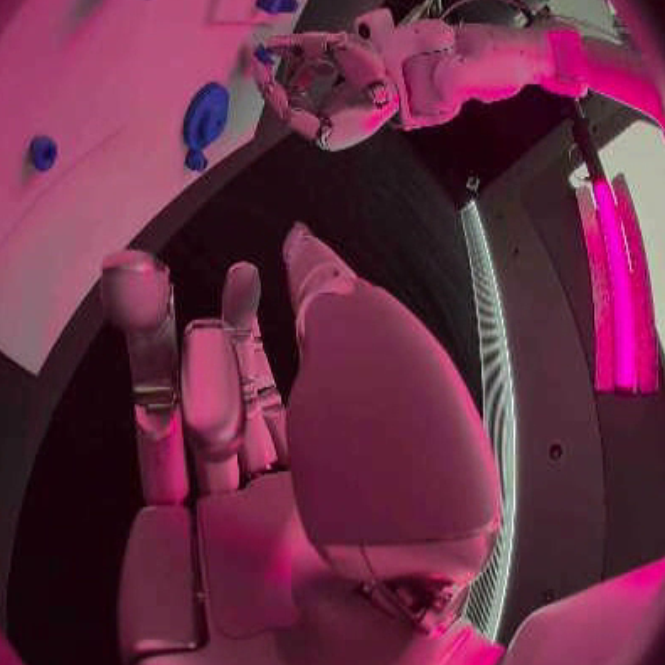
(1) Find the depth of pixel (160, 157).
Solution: 5.9 in
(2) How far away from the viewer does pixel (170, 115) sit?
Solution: 5.1 in
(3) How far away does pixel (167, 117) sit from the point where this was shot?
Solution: 5.0 in
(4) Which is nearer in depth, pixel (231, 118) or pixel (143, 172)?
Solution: Pixel (143, 172)
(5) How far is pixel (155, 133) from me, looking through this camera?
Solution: 5.0 in
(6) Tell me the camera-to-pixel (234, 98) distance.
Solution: 7.9 in
